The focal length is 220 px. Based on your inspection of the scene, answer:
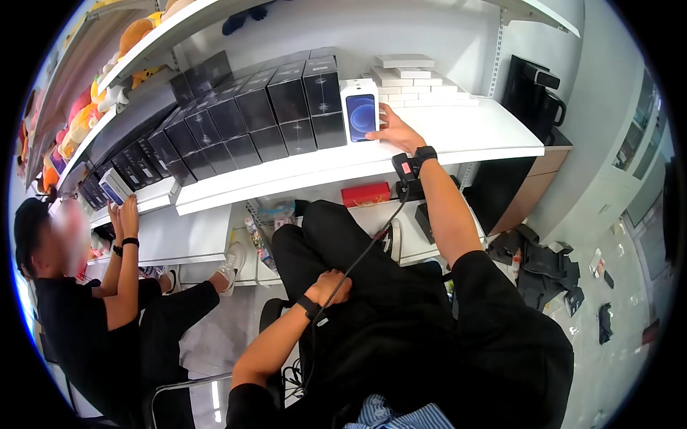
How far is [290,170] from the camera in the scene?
0.49 meters

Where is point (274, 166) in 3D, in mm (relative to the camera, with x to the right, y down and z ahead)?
(-174, -114, 512)

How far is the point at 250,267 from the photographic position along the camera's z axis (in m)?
1.05

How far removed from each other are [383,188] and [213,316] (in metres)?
1.29

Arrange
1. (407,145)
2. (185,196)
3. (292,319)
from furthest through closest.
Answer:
(185,196)
(407,145)
(292,319)

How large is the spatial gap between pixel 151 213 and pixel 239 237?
21.78 inches

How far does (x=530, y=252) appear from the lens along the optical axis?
102.2cm

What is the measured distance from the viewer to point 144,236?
0.80 metres

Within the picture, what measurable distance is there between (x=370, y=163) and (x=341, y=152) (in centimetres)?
8.0

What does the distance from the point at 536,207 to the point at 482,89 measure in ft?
3.14

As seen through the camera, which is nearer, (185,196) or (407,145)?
(407,145)

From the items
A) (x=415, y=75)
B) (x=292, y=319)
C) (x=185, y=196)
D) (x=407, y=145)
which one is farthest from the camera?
(x=415, y=75)

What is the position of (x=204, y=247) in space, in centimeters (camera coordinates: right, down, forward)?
(-59.8, 14.9, 78.5)

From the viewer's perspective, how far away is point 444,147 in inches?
22.84

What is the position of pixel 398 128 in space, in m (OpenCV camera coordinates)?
(0.121, -0.193, 0.465)

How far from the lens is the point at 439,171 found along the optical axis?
14.59 inches

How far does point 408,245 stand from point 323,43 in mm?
1160

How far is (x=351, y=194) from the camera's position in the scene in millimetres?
1174

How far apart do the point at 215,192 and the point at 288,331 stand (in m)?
0.37

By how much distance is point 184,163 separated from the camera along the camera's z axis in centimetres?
48.7

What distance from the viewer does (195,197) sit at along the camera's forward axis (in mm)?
490

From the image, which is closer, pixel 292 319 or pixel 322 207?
pixel 292 319

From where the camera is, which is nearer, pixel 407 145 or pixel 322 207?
pixel 407 145
